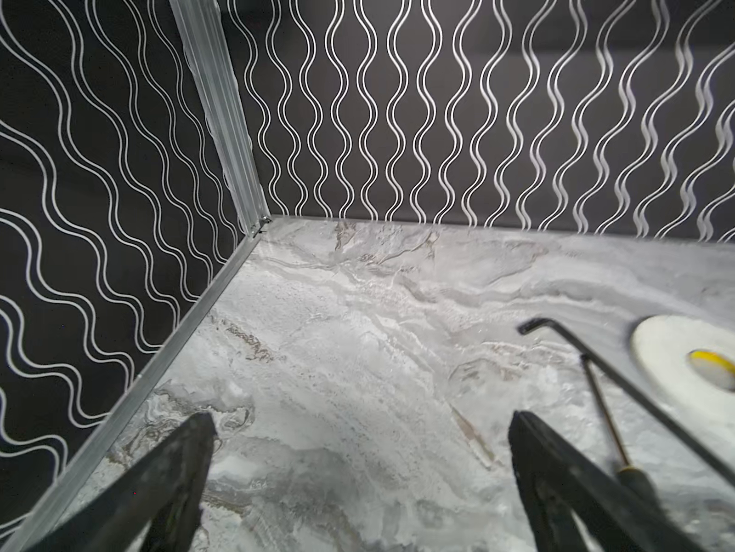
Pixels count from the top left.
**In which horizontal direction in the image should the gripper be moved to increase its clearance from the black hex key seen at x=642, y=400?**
left

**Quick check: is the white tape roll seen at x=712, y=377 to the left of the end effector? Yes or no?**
no

